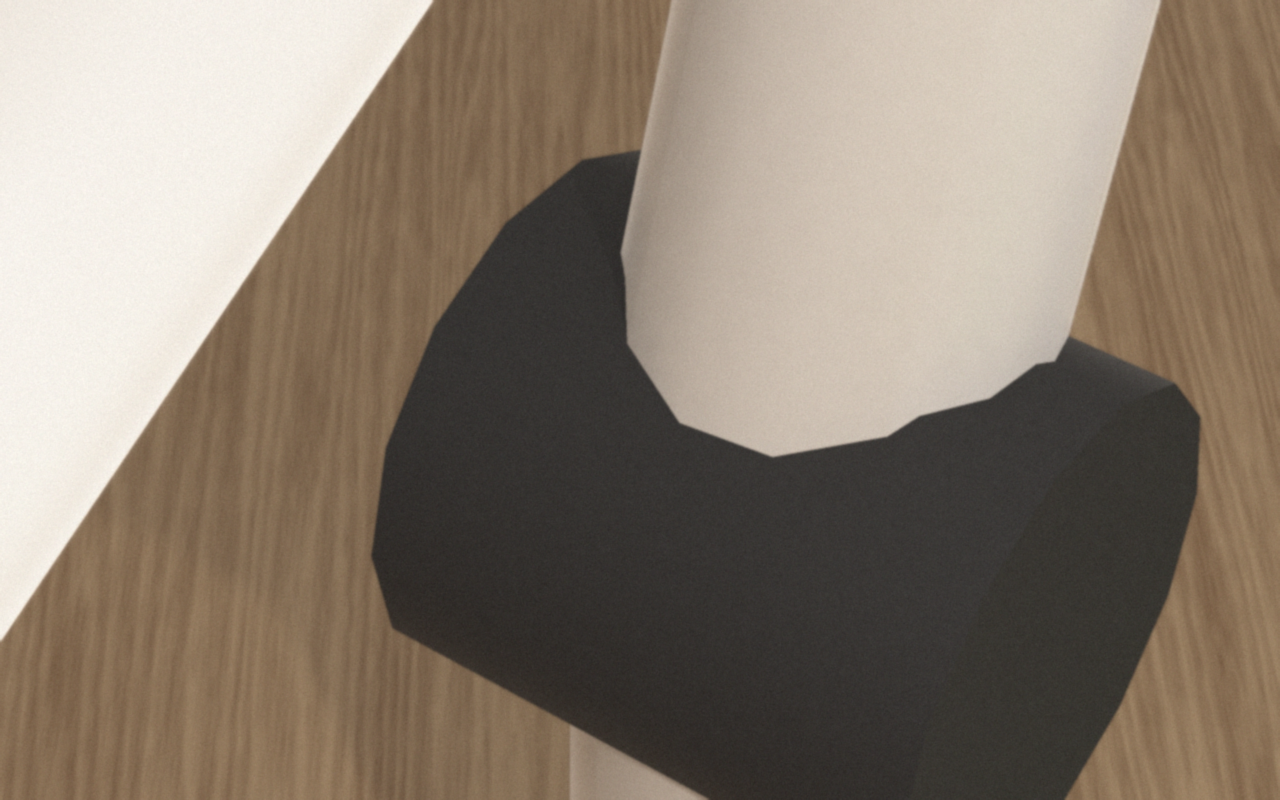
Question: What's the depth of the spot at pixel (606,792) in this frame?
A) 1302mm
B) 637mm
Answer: B) 637mm

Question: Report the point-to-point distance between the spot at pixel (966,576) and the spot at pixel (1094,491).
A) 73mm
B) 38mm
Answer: B) 38mm

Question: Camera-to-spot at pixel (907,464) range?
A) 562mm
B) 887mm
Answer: A) 562mm

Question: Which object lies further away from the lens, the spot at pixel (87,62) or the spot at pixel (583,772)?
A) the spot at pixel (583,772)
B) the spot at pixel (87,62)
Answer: A) the spot at pixel (583,772)

